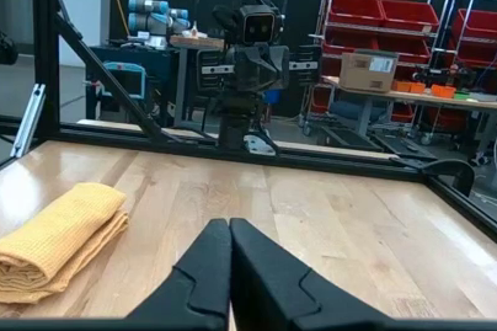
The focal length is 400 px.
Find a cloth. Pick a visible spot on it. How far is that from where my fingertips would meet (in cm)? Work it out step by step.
Where the fingertips would meet: pixel (230, 234), depth ≈ 10.9 cm
Cloth: pixel (25, 267), depth ≈ 34.5 cm
Forward = object depth - fingertip depth = 34.5 - 10.9 = 23.6 cm
Right of the fingertips ≈ -15.4 cm
Down from the fingertips ≈ 6.9 cm
Straight-line distance = √(forward² + right² + down²) = √(23.6² + (-15.4)² + 6.9²) = 29.0 cm
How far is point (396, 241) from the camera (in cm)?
50.7
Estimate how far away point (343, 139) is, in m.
2.694
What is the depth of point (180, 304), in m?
0.062
